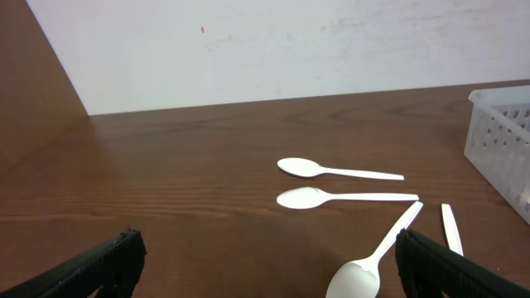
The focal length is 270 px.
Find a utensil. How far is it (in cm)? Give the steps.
Position in the image: (304, 198)
Edge pixels: (277, 198), (418, 198)
Size in pixels = 418 − 277 = 141 px
Physical size ≈ 17.0 cm
Distance from the camera = focal length × physical size / size in pixels = 270 × 17.0 / 141 = 32.6 cm
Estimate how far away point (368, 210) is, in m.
0.313
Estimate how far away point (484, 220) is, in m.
0.283
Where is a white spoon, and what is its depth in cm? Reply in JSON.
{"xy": [356, 282], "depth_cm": 24.1}
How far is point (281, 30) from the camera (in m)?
0.518
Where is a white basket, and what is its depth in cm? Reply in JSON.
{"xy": [498, 143], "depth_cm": 29.6}
